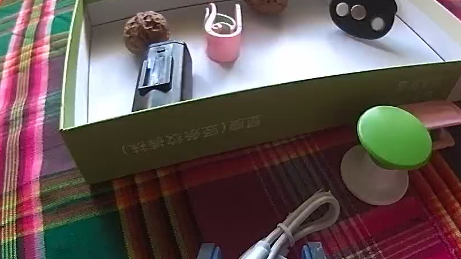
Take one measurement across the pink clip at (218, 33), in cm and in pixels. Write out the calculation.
Physical size: about 2.1 cm
Opposite edges: (204, 33), (242, 34)
Apparent size = sqrt((242 - 204)^2 + (34 - 33)^2) = 38 px
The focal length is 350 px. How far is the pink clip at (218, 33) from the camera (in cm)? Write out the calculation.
Distance from the camera = focal length * physical size / apparent size = 350 * 2.1 / 38 = 19.3 cm
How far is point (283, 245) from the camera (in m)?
0.130
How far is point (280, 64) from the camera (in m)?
0.202
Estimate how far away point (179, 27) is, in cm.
22.0
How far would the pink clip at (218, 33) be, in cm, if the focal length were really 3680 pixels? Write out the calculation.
Distance from the camera = focal length * physical size / apparent size = 3680 * 2.1 / 38 = 203.4 cm
